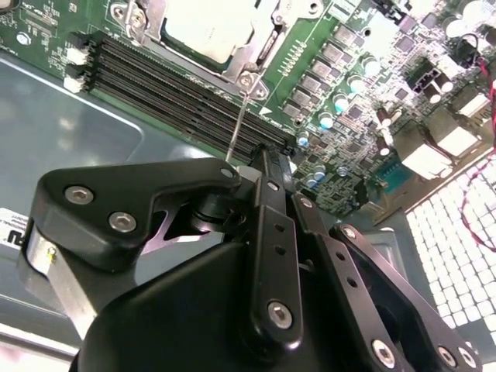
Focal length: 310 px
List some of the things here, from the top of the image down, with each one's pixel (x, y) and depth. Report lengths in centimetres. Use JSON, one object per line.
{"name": "cylindrical capacitor", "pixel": [452, 26], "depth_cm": 15.3}
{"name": "black memory slot", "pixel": [112, 49], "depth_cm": 18.8}
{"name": "red black wire", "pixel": [480, 62], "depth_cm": 15.1}
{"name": "cylindrical capacitor", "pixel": [371, 67], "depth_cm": 17.1}
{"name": "green motherboard", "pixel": [334, 80], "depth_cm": 18.6}
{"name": "cylindrical capacitor", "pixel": [442, 81], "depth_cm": 16.8}
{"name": "cylindrical capacitor", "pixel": [356, 85], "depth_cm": 17.8}
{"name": "black memory slot", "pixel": [113, 85], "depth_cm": 20.5}
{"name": "cylindrical capacitor", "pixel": [431, 92], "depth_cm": 17.3}
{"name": "black memory slot", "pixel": [173, 97], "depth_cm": 20.6}
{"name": "cylindrical capacitor", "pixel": [341, 103], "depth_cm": 18.6}
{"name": "cylindrical capacitor", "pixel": [383, 116], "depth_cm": 18.9}
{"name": "cylindrical capacitor", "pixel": [326, 122], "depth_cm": 19.6}
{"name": "cylindrical capacitor", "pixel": [303, 136], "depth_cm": 20.8}
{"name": "cylindrical capacitor", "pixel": [383, 148], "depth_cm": 20.0}
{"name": "cylindrical capacitor", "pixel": [320, 170], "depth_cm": 22.6}
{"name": "cylindrical capacitor", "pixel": [311, 182], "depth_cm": 23.1}

